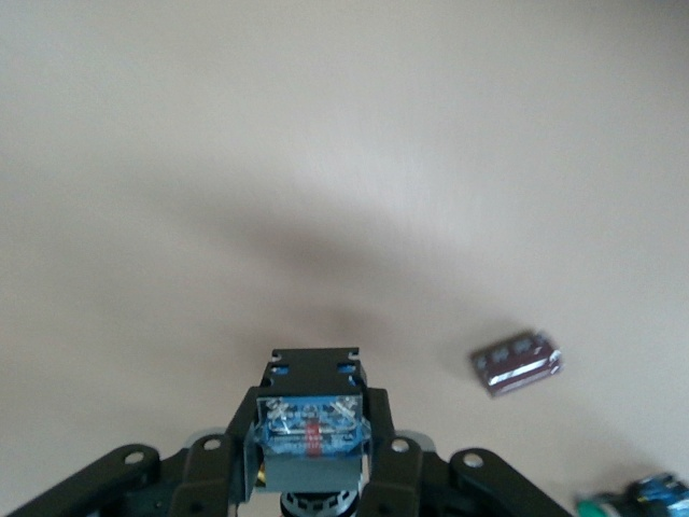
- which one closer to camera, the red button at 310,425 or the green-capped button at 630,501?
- Of the red button at 310,425 and the green-capped button at 630,501, the one in front from the camera's view is the red button.
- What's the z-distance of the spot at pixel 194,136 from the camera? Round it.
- Relative to the camera, the spot at pixel 194,136 sits at a depth of 28 centimeters.
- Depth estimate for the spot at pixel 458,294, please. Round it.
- The image puts the spot at pixel 458,294 at a depth of 29 centimeters.
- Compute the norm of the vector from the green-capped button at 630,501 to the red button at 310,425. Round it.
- The estimated distance from the red button at 310,425 to the green-capped button at 630,501 is 31 centimeters.
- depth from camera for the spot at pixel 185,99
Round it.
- The spot at pixel 185,99 is at a depth of 28 centimeters.
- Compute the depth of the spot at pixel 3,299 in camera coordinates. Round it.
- From the viewpoint of this photo, the spot at pixel 3,299 is 30 centimeters away.
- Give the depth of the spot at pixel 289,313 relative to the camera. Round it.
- Relative to the camera, the spot at pixel 289,313 sits at a depth of 30 centimeters.
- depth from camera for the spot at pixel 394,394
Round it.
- From where the picture was taken, the spot at pixel 394,394 is about 31 centimeters away.
